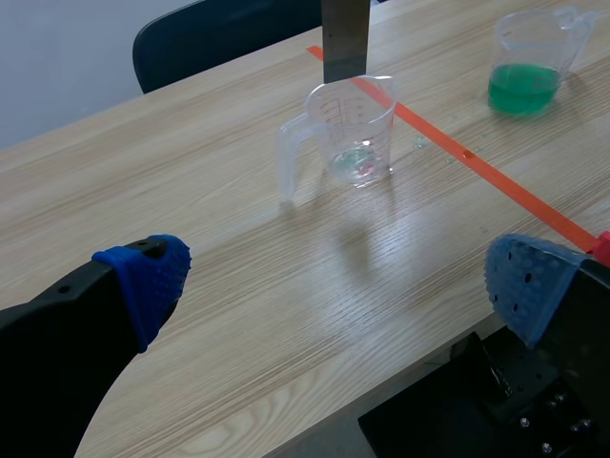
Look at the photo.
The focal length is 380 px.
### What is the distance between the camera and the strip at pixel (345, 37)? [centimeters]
around 28.9 cm

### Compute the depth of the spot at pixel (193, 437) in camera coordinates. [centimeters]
around 27.4 cm

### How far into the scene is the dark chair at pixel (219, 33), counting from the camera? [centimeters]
around 67.0 cm

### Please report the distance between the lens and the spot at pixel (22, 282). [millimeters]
around 396 mm

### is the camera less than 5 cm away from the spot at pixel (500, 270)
no

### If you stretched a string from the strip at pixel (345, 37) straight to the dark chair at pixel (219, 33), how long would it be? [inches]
around 18.7 in

